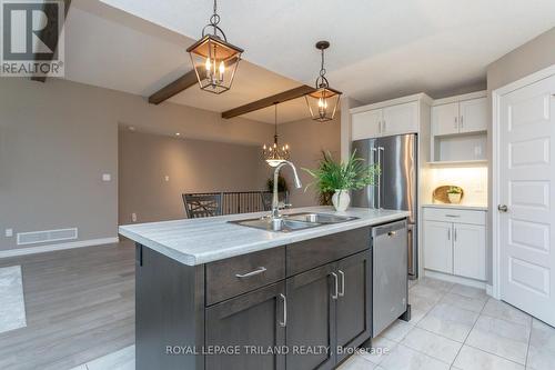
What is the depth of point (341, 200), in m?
2.496
